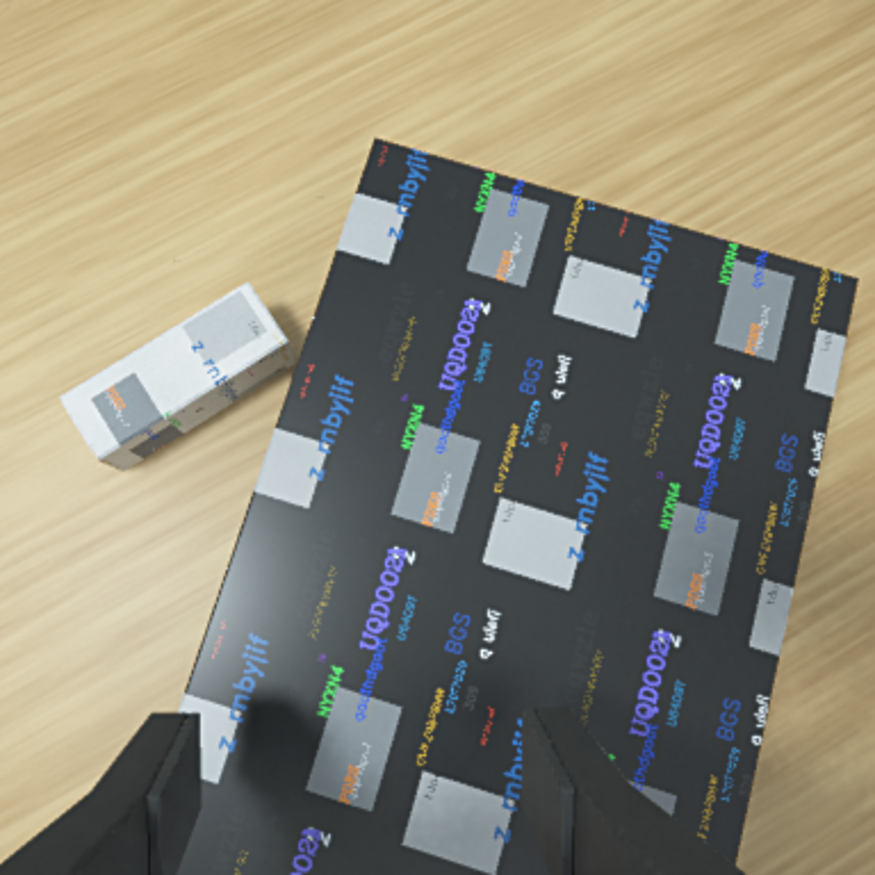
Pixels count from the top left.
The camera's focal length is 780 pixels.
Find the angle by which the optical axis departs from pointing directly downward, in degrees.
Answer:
11 deg
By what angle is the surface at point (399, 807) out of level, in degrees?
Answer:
0 deg
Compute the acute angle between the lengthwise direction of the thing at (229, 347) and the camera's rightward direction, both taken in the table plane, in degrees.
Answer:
34 deg
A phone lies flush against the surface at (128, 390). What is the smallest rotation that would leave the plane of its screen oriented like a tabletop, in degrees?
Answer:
0 deg
